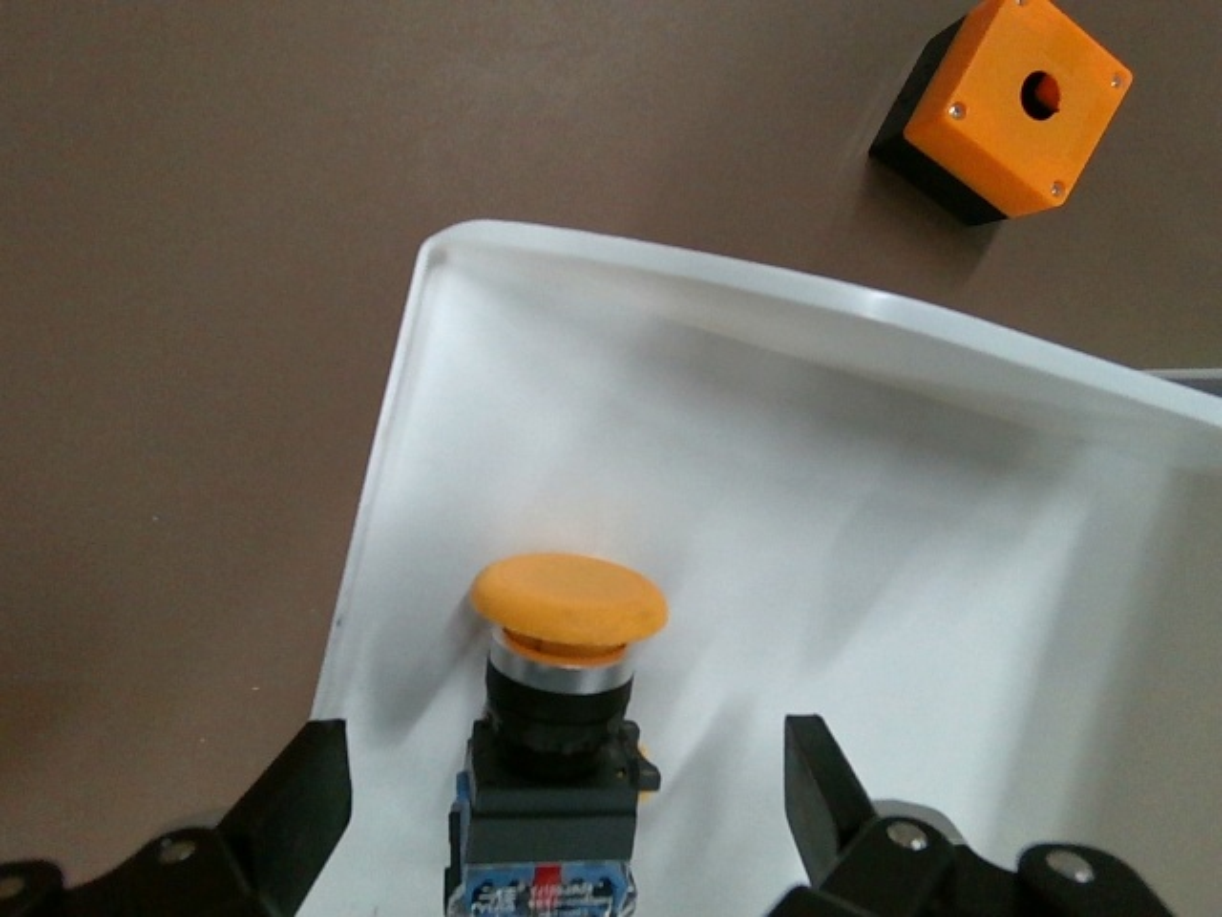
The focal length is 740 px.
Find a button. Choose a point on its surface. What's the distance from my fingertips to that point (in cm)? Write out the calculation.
Where the fingertips would meet: at (567, 730), depth ≈ 16.4 cm
Button: at (571, 600), depth ≈ 14.1 cm
Forward = object depth - fingertip depth = 14.1 - 16.4 = -2.3 cm
Right of the fingertips ≈ 0.2 cm
Down from the fingertips ≈ -3.3 cm
Distance = sqrt(forward^2 + right^2 + down^2) = sqrt((-2.3)^2 + 0.2^2 + (-3.3)^2) = 4.0 cm
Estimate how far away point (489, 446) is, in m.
0.149
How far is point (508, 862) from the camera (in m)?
0.139
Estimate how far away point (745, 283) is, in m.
0.113
